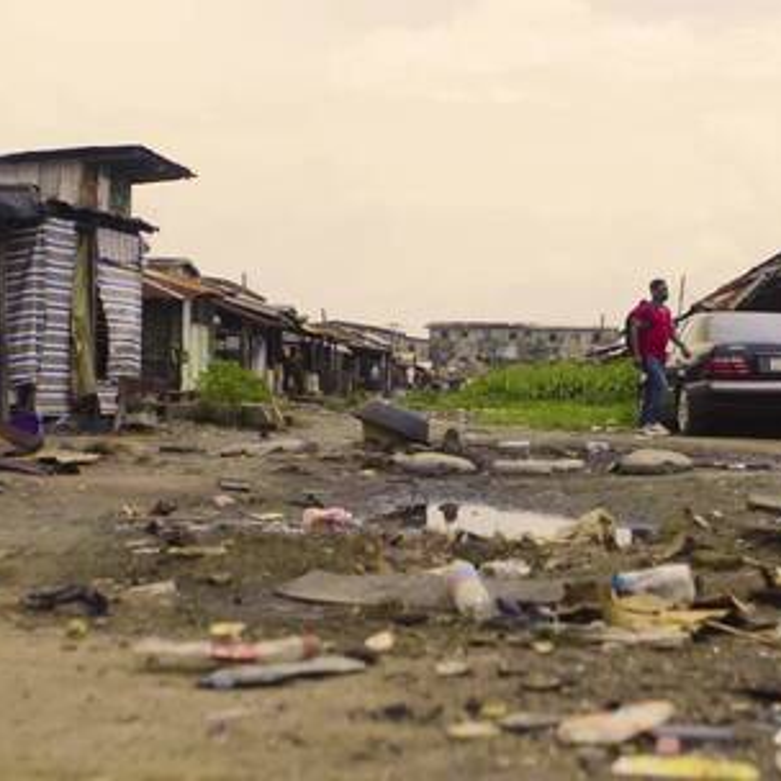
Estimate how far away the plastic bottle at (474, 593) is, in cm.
443.0
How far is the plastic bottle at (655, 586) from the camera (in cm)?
465.2
